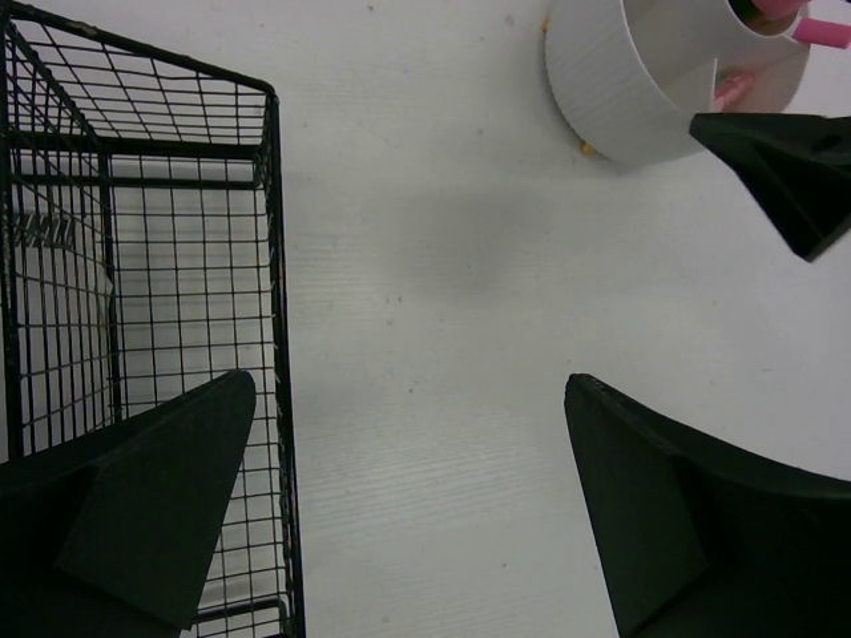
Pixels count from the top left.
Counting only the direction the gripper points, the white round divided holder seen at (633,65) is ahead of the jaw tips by 20.1 centimetres.
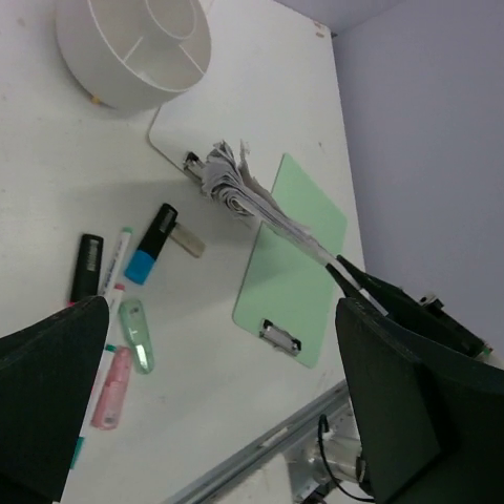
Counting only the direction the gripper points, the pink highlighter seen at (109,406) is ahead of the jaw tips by 6.6 centimetres.
